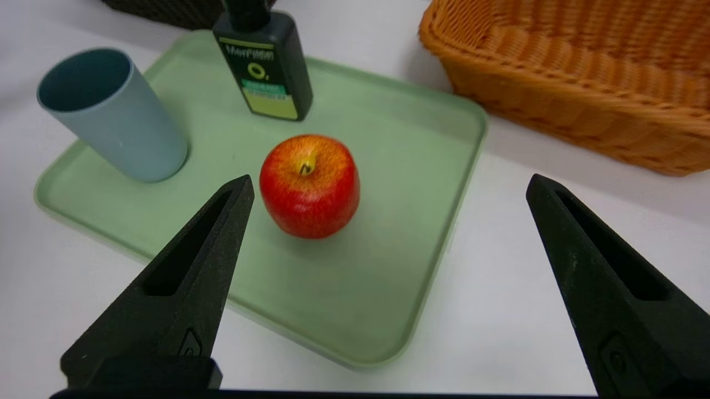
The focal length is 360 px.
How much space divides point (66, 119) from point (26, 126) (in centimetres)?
21.4

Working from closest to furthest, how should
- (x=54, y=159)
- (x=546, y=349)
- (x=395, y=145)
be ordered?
(x=546, y=349) < (x=395, y=145) < (x=54, y=159)

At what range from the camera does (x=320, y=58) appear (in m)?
0.416

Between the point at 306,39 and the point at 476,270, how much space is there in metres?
0.334

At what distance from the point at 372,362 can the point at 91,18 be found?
0.570m

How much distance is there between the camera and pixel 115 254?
12.30 inches

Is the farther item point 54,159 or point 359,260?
point 54,159

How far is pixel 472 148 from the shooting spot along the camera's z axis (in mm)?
338

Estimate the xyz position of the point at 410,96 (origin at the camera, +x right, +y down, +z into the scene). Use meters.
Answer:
(0.055, -0.111, 0.375)

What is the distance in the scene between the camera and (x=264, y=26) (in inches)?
11.26

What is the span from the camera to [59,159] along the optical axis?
0.356 meters

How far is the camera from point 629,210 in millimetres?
300

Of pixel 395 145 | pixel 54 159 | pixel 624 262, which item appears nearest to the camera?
pixel 624 262

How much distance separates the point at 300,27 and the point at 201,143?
200 millimetres

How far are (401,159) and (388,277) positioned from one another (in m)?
0.114

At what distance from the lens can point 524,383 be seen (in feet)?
0.799

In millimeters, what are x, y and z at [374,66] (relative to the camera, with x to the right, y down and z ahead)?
(18, -152, 404)

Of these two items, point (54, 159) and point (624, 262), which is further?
point (54, 159)

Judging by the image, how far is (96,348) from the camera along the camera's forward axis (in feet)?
0.198

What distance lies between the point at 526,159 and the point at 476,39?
153 millimetres

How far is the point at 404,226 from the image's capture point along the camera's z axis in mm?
305

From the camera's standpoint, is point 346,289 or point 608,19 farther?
point 608,19

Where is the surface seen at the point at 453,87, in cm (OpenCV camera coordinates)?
(9.5, -11.5, 35.8)
